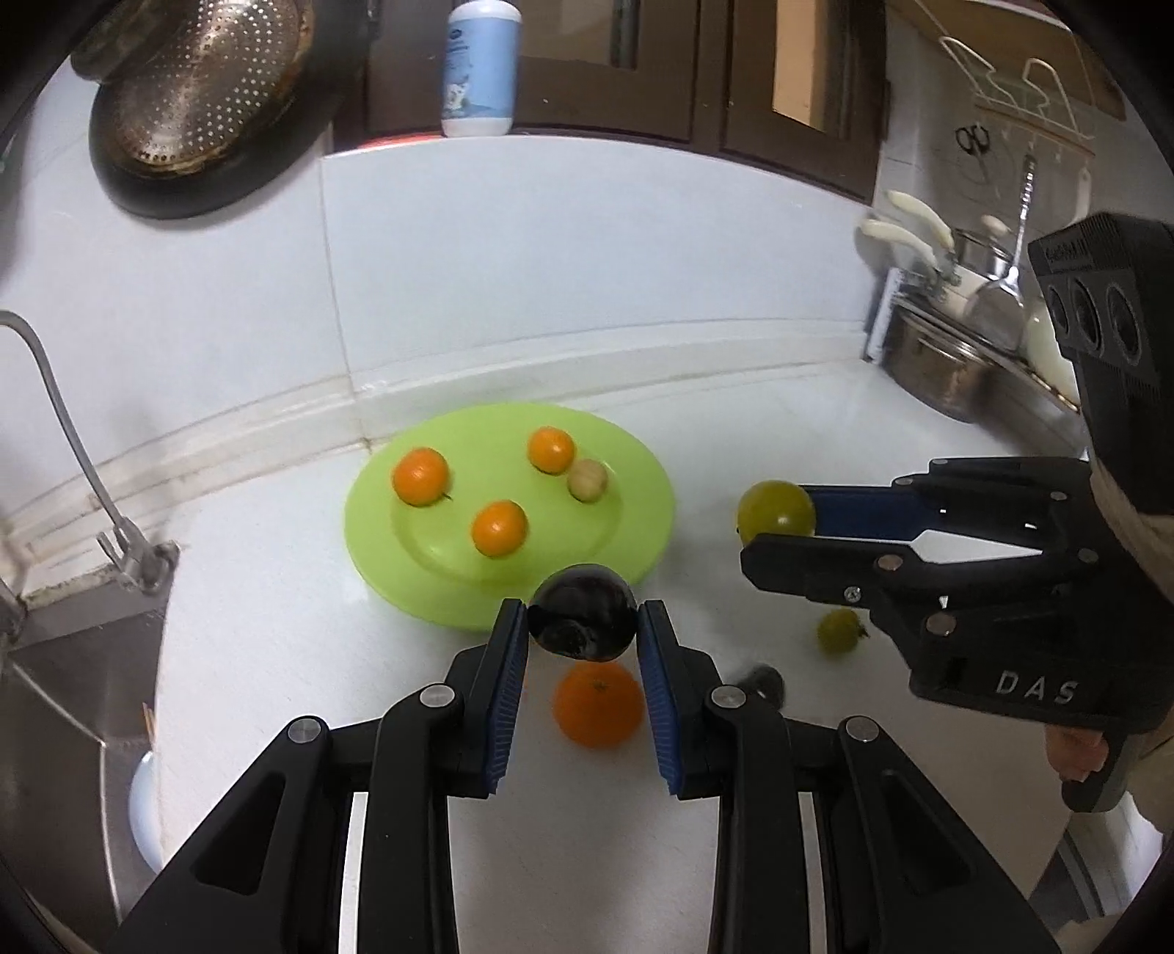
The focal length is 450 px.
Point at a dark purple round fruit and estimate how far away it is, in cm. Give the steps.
Location: (582, 613)
Endpoints: (529, 604), (637, 619)
Span in pixels = √((637 − 529)² + (619 − 604)²) = 109 px
Actual span ≈ 2.9 cm
Distance = focal length × actual span ÷ span in pixels = 450 × 2.9 ÷ 109 = 12.0 cm
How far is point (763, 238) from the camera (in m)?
0.411
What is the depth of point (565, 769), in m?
0.177
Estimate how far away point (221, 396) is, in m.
0.278
